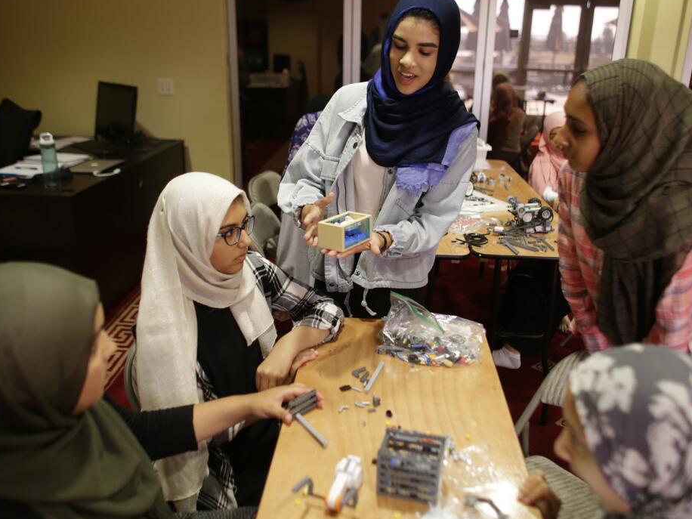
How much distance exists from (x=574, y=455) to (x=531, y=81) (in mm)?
4780

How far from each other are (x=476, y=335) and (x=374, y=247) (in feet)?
1.30

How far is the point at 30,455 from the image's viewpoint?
0.90m

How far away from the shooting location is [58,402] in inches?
35.9

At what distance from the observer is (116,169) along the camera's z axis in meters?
3.73

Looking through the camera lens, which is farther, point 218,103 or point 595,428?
point 218,103

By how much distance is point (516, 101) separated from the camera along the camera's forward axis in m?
4.82

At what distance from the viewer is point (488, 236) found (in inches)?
111

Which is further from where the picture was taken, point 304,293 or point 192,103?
point 192,103

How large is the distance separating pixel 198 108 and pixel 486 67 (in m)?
2.38

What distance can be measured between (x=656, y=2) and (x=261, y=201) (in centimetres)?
353

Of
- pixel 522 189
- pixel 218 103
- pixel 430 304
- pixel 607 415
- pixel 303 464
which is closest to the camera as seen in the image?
pixel 607 415

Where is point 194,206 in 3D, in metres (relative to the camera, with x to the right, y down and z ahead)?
(-0.38, -0.13, 1.47)

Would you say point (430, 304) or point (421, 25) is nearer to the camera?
point (421, 25)

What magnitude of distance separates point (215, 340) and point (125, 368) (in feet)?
0.79

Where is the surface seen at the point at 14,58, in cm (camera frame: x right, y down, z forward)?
(-264, -160, 467)

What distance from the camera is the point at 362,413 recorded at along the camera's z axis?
4.60 feet

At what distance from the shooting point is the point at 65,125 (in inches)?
189

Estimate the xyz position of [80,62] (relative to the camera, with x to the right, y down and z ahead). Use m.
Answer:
(-2.10, -1.56, 4.63)

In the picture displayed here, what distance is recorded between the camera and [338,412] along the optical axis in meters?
1.41

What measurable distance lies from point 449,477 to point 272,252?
6.90 ft

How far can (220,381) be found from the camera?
1615mm

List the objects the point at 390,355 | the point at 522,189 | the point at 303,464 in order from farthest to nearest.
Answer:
the point at 522,189, the point at 390,355, the point at 303,464
